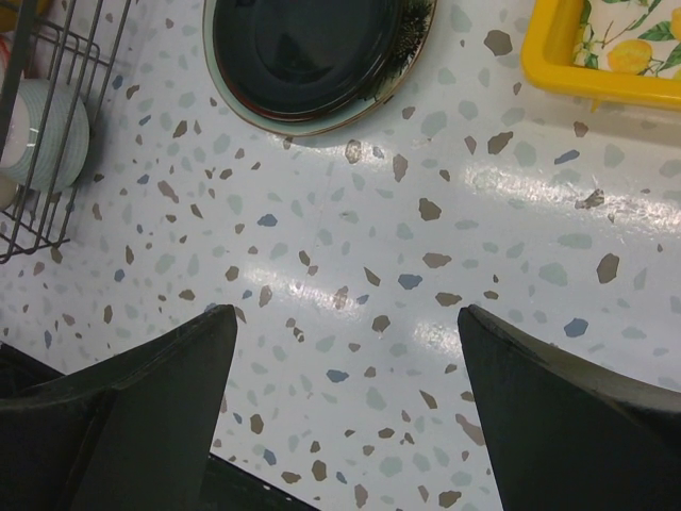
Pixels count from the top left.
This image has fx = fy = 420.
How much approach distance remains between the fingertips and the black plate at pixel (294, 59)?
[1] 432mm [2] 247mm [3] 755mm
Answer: 2
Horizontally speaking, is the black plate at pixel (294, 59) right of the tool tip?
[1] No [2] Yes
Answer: 1
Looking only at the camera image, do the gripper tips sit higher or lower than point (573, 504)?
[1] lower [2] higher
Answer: 2
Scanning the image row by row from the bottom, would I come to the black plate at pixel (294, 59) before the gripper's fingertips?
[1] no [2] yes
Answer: 1
